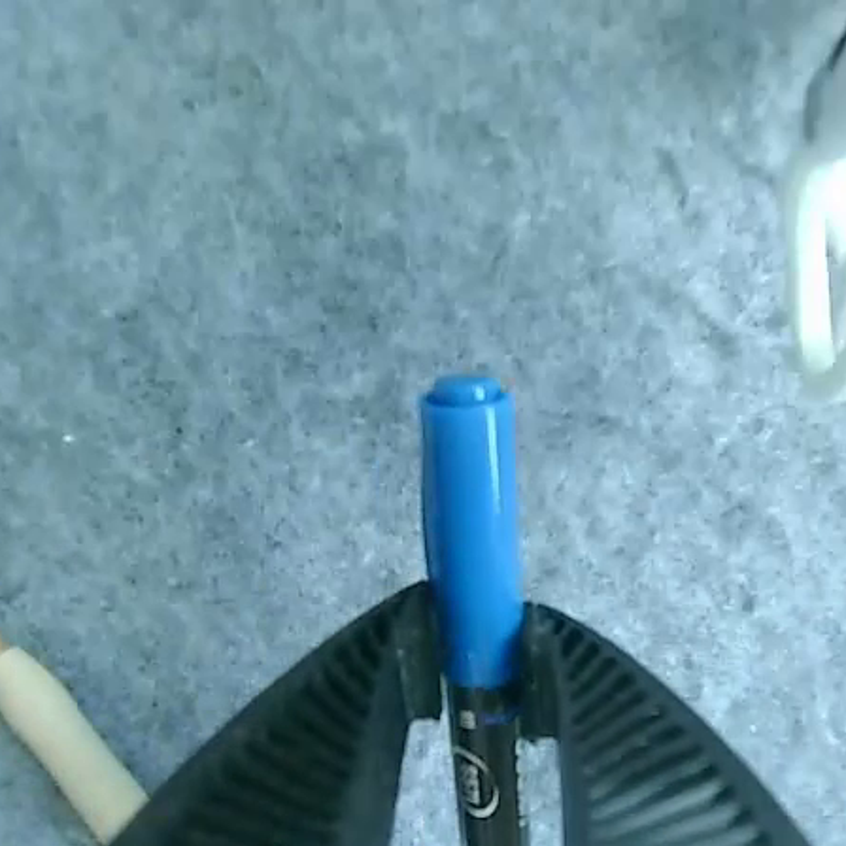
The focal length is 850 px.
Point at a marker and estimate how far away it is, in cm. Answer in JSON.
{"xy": [469, 473], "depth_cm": 11.3}
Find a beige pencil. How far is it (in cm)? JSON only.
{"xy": [33, 699], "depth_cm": 16.4}
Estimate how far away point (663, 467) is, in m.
0.181
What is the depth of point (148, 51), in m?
0.167
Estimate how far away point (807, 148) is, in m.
0.181
